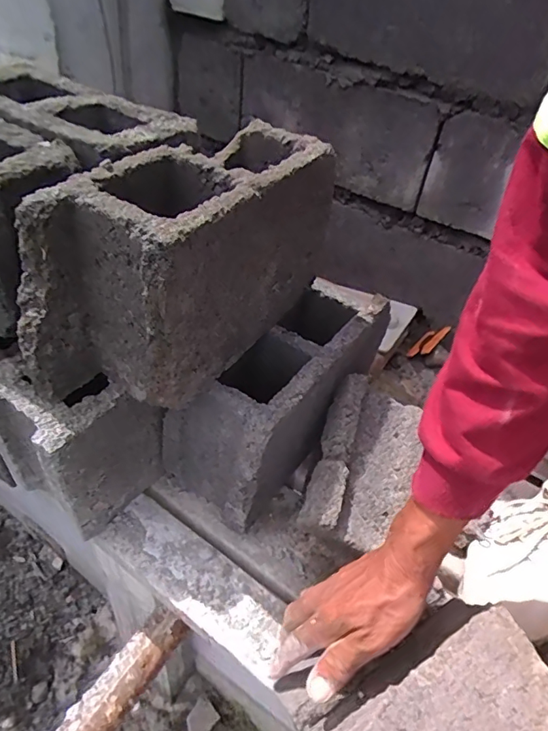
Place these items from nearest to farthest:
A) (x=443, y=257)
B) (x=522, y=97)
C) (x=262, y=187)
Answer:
1. (x=262, y=187)
2. (x=522, y=97)
3. (x=443, y=257)

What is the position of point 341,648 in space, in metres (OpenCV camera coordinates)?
(0.053, 0.224, 0.388)

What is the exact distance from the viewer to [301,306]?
0.650 metres

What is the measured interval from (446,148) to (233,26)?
0.541 m

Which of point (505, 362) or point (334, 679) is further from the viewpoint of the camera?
point (334, 679)

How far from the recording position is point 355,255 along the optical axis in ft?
3.411

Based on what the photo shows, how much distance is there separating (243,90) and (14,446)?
926mm

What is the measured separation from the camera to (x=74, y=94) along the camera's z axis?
563mm

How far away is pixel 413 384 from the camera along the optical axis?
3.210 feet

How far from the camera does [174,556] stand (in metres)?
0.562

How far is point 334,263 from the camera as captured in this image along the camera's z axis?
1.052 m

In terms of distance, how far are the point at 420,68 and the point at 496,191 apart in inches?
9.52

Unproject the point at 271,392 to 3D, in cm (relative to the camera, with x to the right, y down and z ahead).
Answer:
(-0.2, 2.8, 50.0)

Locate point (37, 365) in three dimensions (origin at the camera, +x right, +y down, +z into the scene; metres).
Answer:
(-0.200, 0.000, 0.417)

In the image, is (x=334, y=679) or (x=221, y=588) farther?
(x=221, y=588)

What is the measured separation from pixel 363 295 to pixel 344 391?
1.735 feet

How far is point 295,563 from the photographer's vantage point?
0.577 metres

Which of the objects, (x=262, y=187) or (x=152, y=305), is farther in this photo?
(x=262, y=187)

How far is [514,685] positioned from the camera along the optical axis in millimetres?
370

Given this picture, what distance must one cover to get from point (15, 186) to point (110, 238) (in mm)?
101

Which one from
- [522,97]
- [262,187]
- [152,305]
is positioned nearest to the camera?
[152,305]

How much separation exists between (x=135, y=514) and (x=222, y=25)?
3.346 feet

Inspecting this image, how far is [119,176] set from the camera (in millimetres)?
407
